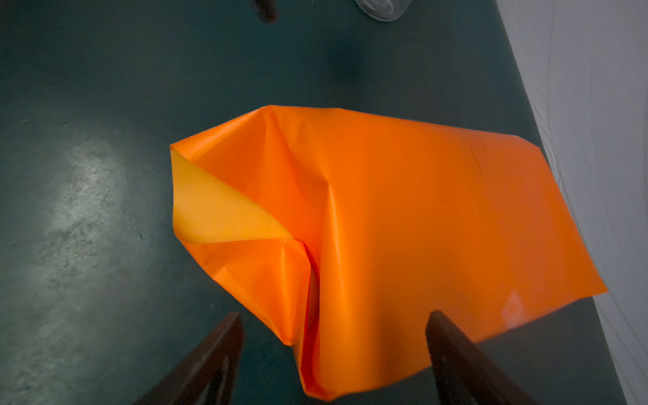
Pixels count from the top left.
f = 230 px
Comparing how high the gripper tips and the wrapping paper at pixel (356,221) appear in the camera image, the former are lower.
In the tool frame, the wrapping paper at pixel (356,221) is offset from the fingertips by 0.015 meters to the right, 0.023 meters up and 0.043 meters forward.
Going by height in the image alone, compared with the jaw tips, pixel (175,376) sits lower.
